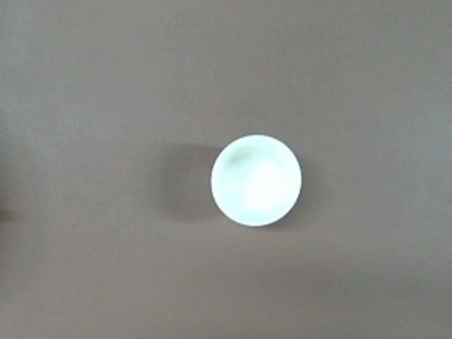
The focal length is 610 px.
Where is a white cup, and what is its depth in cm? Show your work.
Position in the image: (256, 174)
Edge pixels: (256, 135), (256, 225)
Apparent size = 225 − 135 = 90 px
Physical size ≈ 8.1 cm
Depth = focal length × physical size / apparent size = 610 × 8.1 / 90 = 54.9 cm
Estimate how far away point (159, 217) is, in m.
0.614
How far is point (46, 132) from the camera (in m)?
0.604
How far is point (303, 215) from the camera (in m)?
0.610
